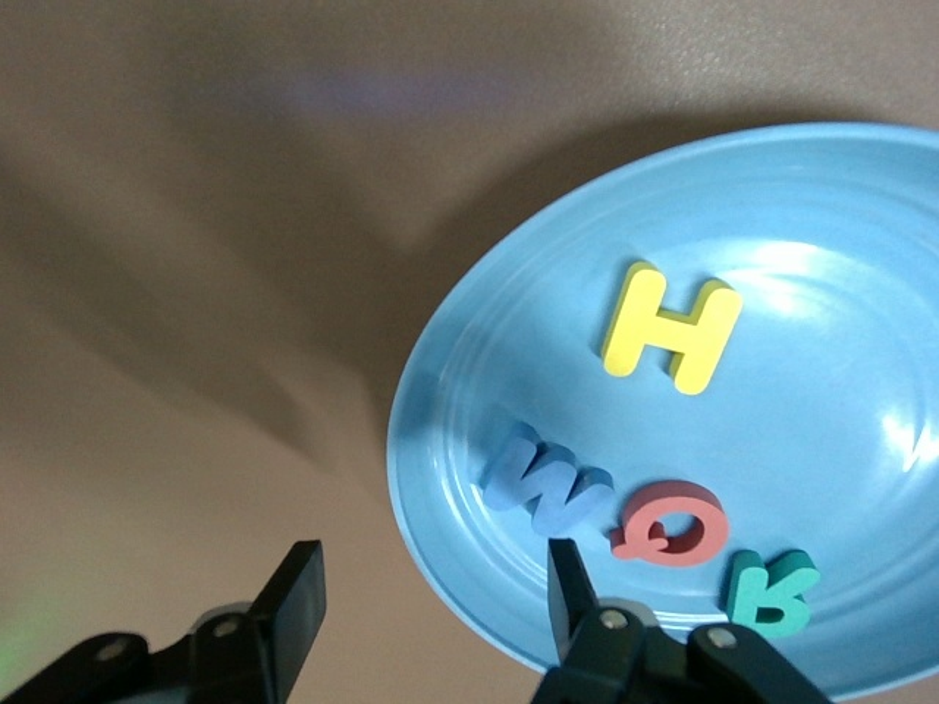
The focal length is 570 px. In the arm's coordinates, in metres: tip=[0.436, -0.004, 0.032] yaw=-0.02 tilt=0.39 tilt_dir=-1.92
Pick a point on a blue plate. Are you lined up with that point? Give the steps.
Blue plate: pixel (823, 220)
Spot straight below the gripper: (447, 508)
Error right in the image: about 0.094 m
Error up in the image: about 0.093 m
Image right, in the arm's axes = (cos(yaw), sin(yaw)) = (cos(-0.02), sin(-0.02)) = (1.000, -0.020)
Image up, in the arm's axes = (-sin(yaw), cos(yaw)) = (0.020, 1.000)
Move = error right * image right + error up * image up = 0.094 * (1.000, -0.020) + 0.093 * (0.020, 1.000) = (0.096, 0.091) m
Target = tip + move = (0.436, -0.004) + (0.096, 0.091) = (0.532, 0.087) m
Length of the move = sqrt(0.096^2 + 0.091^2) = 0.132 m
Lined up (within 0.02 m)? 0.132 >= 0.02, so no
